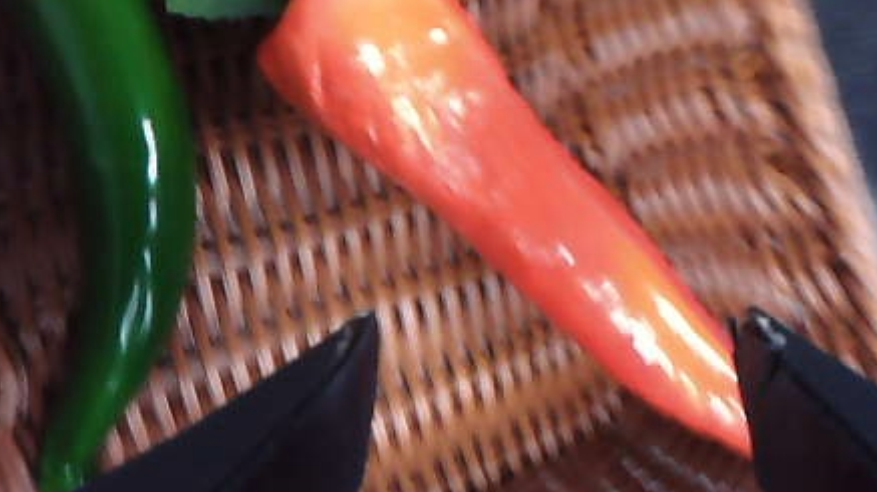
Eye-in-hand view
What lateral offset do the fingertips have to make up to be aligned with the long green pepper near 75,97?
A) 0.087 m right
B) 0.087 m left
B
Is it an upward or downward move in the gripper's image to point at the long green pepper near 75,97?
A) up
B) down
A
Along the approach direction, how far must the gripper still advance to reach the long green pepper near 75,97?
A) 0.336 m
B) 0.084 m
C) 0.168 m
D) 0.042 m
D
